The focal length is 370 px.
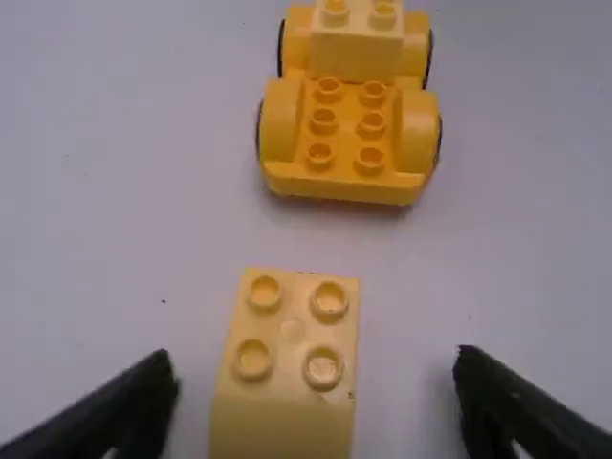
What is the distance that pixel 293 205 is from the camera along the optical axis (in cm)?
13.6

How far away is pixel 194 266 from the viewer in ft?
0.40

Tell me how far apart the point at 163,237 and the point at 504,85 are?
0.16 m

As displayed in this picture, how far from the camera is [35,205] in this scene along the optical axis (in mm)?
134

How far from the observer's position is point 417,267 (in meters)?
0.12

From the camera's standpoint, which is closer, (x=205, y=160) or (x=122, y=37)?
(x=205, y=160)

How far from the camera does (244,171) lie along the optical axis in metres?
0.14

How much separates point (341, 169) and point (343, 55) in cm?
4.4

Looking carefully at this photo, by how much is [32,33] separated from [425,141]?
203 mm

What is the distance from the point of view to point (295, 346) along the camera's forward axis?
8.8 cm

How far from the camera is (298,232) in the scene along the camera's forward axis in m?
0.13

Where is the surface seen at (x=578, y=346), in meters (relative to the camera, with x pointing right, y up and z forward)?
(0.079, -0.034, 0.111)

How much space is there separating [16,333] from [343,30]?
0.14m

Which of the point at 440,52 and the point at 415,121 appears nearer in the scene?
the point at 415,121

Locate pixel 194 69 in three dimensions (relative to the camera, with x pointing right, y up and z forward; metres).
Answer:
(-0.056, 0.077, 0.175)

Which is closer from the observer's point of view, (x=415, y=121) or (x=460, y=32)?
(x=415, y=121)

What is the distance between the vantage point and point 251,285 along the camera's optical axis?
95 mm
